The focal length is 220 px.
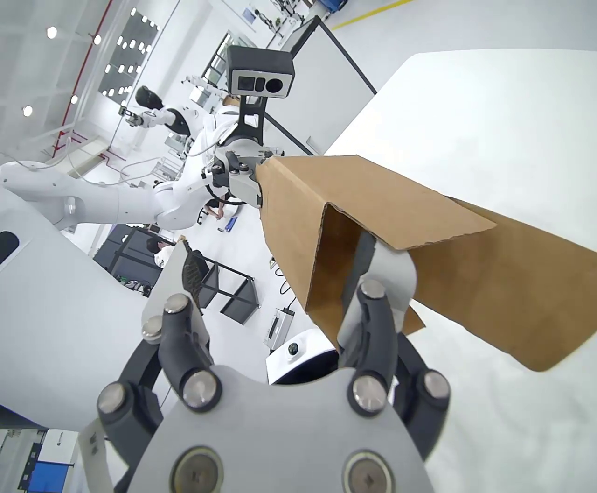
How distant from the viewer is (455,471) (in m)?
0.205

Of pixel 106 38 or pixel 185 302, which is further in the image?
pixel 106 38

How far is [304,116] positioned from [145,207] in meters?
0.782

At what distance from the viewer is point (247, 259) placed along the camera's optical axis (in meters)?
2.465

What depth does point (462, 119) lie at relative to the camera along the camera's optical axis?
396 mm

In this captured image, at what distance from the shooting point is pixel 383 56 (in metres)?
2.177

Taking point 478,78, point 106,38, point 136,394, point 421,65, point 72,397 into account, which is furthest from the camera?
point 106,38

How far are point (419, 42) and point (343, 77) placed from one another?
1.635 meters

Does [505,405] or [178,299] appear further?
[505,405]

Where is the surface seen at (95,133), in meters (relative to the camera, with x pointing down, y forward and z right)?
(-2.615, 5.304, -4.801)

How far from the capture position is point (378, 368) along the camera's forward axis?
0.064 metres

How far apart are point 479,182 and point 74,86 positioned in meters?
7.438

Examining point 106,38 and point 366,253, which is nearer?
point 366,253

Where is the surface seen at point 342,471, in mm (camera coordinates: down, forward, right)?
(51, 46, 12)

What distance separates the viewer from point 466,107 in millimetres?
400

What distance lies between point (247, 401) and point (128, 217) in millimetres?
588

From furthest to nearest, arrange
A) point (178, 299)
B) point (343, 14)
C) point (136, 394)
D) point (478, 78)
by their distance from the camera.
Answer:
point (343, 14)
point (478, 78)
point (178, 299)
point (136, 394)

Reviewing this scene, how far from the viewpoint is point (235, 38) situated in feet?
16.832

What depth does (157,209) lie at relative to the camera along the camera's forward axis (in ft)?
1.804

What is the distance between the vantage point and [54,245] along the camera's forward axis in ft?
0.967

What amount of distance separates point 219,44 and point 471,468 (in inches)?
283.10

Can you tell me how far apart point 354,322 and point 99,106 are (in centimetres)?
746.1

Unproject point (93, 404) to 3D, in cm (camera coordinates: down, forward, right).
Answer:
(21.1, 26.6, -25.0)
